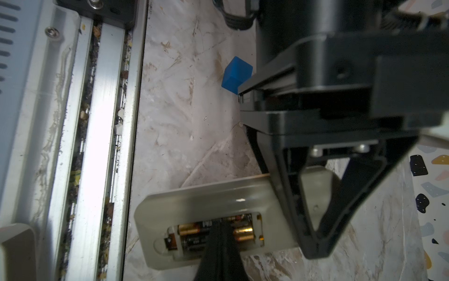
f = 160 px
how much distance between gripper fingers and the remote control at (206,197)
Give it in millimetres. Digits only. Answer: 19
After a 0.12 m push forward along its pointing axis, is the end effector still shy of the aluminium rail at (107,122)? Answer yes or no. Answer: no
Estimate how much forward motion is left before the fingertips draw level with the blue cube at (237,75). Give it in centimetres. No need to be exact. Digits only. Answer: 16
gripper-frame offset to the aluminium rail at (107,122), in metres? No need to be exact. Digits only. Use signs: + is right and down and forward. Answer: (-0.12, -0.03, 0.10)
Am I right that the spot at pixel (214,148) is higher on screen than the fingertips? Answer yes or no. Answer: yes
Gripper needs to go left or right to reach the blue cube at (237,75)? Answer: right
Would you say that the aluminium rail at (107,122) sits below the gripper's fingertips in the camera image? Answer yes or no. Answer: no
